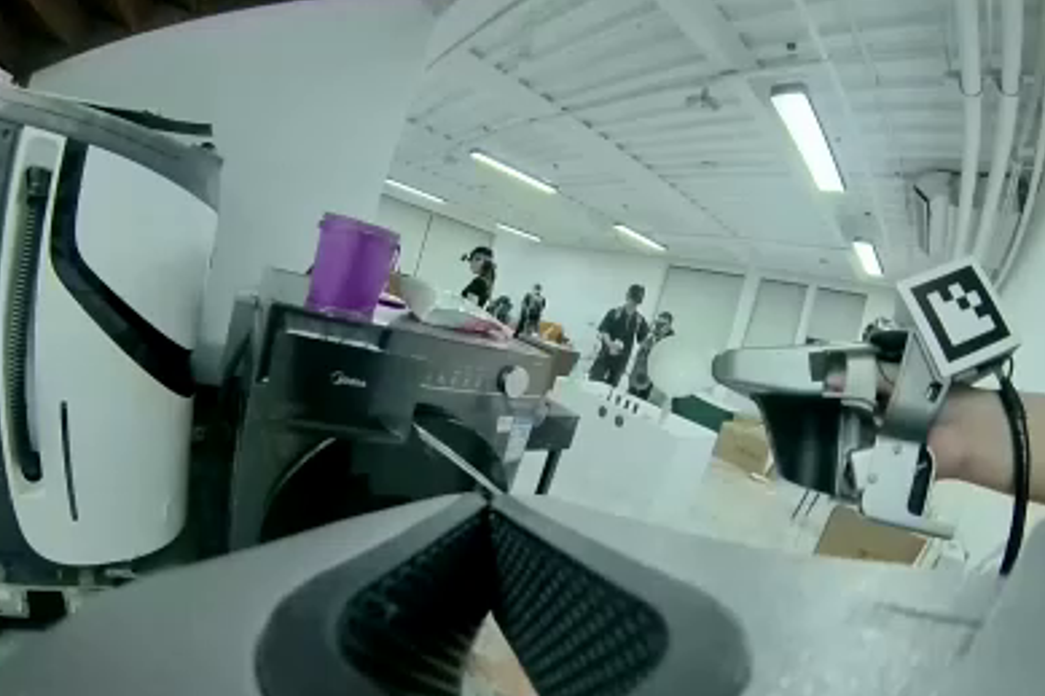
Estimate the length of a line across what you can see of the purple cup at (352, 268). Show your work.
Actual span ~ 14.2 cm
Edges: (315, 260), (388, 276)
Span in the image = sqrt((388 - 315)**2 + (276 - 260)**2) = 75 px
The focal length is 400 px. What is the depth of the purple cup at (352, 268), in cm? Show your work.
Depth = focal length * actual span / span in the image = 400 * 14.2 / 75 = 75.7 cm
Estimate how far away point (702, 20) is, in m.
1.56
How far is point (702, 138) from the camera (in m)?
2.83
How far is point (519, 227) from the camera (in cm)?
589.7
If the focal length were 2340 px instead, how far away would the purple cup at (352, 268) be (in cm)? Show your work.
Depth = focal length * actual span / span in the image = 2340 * 14.2 / 75 = 443.0 cm
